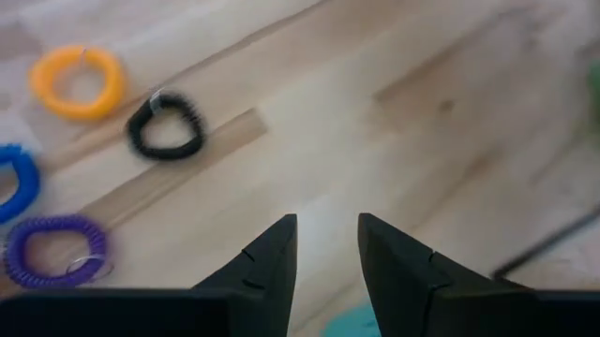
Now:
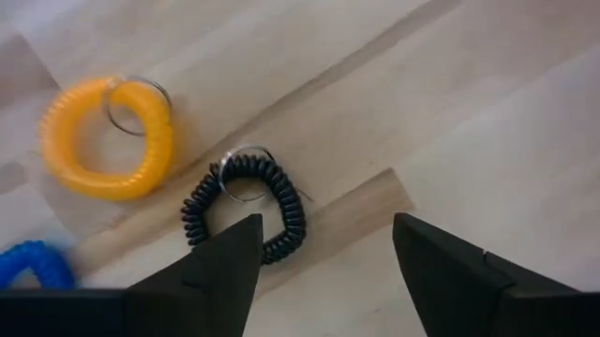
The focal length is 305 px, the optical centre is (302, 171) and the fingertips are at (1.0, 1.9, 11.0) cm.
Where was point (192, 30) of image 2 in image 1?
[140, 25]
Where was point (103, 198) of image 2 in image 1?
[70, 118]
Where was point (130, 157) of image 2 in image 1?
[93, 93]
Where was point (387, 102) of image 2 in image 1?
[253, 70]
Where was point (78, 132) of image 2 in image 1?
[57, 76]
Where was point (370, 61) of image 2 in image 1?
[245, 47]
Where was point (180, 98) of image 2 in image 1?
[130, 61]
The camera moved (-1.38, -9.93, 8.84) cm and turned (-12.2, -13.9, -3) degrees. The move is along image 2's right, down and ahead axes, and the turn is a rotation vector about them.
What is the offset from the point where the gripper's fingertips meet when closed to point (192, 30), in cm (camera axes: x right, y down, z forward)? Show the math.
Same point in image 1: (140, 25)
Lens distortion: small
With the camera's turn undone = (140, 25) rotated by (12.2, 13.9, 3) degrees = (221, -53)
Shift in y = -53 - 30 = -83 px
Pixels from centre = -53 - 171 = -224 px
Depth = (focal length * move down - pixels from centre * move ahead) / shift = (305 * (-9.93) - (-224) * 8.84) / (-83) = (-3028.65 - (-1980.16)) / (-83) = -1048.49 / (-83) = 12.6 cm
Right of the camera = (x - centre x) * depth / focal length = (192 - 302) * 12.6 / 305 = -4.5 cm
Down from the camera = (y - centre y) * depth / focal length = (30 - 171) * 12.6 / 305 = -5.8 cm
Offset = (right, down, depth) - fingertips = (-4.5, -5.8, 12.6) - (1.0, 1.9, 11.0) = (-5.5, -7.7, 1.6) cm
Between the fingers? no
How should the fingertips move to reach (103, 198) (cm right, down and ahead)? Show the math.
Same point in image 1: (70, 118)
Lens distortion: small
With the camera's turn undone = (70, 118) rotated by (12.2, 13.9, 3) degrees = (165, 50)
Shift in y = 50 - 198 = -148 px
Pixels from centre = 50 - 171 = -121 px
Depth = (focal length * move down - pixels from centre * move ahead) / shift = (305 * (-9.93) - (-121) * 8.84) / (-148) = (-3028.65 - (-1069.64)) / (-148) = -1959.01 / (-148) = 13.2 cm
Right of the camera = (x - centre x) * depth / focal length = (103 - 302) * 13.2 / 305 = -8.6 cm
Down from the camera = (y - centre y) * depth / focal length = (198 - 171) * 13.2 / 305 = 1.2 cm
Offset = (right, down, depth) - fingertips = (-8.6, 1.2, 13.2) - (1.0, 1.9, 11.0) = (-9.6, -0.7, 2.2) cm
Between the fingers? no
